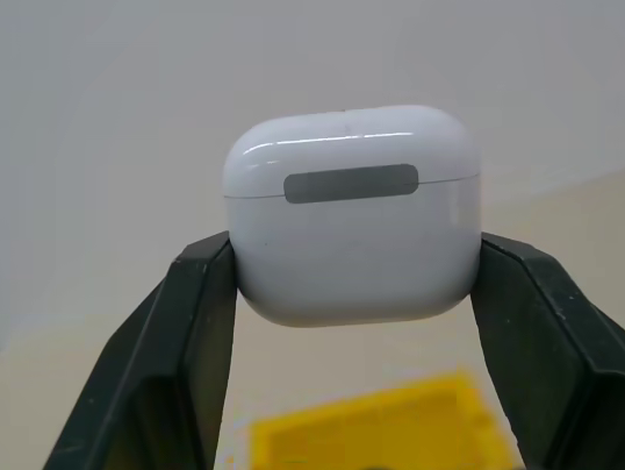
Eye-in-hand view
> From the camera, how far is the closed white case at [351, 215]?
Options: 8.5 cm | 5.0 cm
8.5 cm
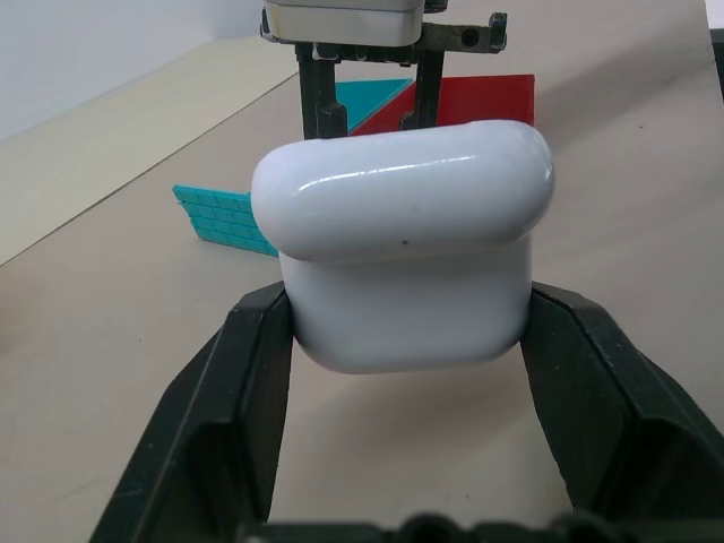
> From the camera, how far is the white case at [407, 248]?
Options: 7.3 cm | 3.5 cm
7.3 cm
